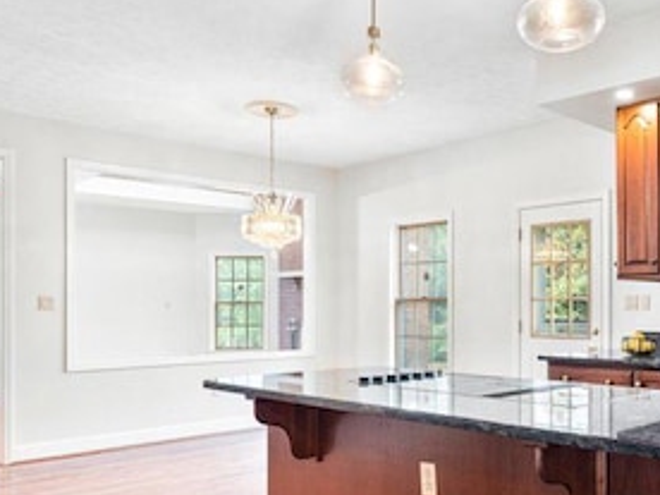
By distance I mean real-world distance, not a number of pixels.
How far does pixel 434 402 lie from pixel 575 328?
3514 millimetres

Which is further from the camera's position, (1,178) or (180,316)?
(180,316)

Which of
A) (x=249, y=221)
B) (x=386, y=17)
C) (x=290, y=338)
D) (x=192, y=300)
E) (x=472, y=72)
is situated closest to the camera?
(x=386, y=17)

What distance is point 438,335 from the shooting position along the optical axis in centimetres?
665

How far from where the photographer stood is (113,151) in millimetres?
6629

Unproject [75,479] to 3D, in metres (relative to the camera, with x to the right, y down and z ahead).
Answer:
(-1.69, 1.60, 5.39)

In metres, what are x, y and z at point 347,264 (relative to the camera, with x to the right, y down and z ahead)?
(0.23, 0.18, 7.75)

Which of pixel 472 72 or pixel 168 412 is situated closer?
pixel 472 72

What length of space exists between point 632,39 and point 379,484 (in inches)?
103

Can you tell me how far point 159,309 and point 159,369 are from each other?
446 centimetres

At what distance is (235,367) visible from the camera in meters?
7.19

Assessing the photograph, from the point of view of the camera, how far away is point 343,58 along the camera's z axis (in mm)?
4488

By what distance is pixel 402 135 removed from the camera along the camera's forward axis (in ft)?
20.8

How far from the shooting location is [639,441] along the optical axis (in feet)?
4.85

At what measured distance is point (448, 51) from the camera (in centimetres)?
429

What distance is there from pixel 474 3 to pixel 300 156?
391 centimetres

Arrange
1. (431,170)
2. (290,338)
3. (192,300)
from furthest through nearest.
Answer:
(192,300) → (290,338) → (431,170)

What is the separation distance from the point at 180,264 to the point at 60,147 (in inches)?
194

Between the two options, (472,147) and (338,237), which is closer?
(472,147)

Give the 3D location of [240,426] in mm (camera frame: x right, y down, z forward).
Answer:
(-808, 1725, 7225)

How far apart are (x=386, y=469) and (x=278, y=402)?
575 millimetres

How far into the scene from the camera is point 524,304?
573 cm

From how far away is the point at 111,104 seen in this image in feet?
19.0
